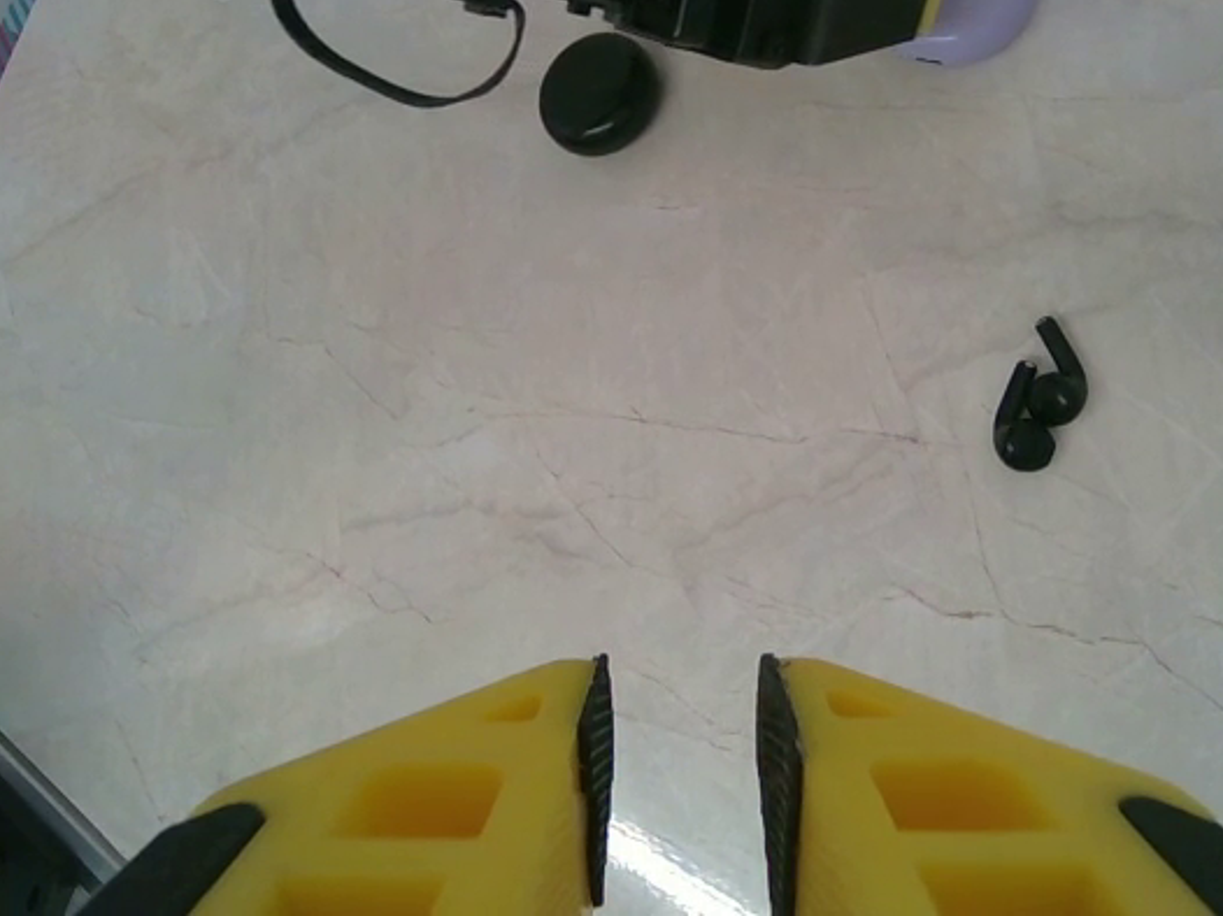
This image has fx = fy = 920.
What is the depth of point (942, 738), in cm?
7.1
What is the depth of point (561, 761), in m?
0.069
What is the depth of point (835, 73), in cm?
32.6
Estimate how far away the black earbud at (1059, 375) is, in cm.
27.3
